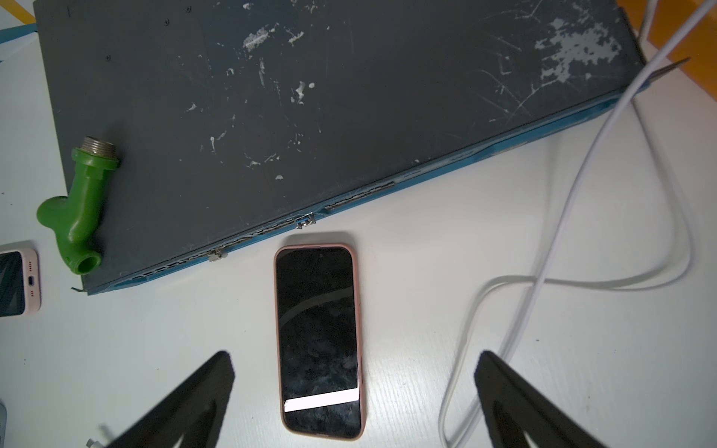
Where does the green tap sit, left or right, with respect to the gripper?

left

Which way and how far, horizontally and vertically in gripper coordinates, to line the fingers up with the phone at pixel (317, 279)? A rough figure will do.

3 cm left / 5 cm down

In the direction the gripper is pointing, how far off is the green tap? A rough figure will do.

12 cm

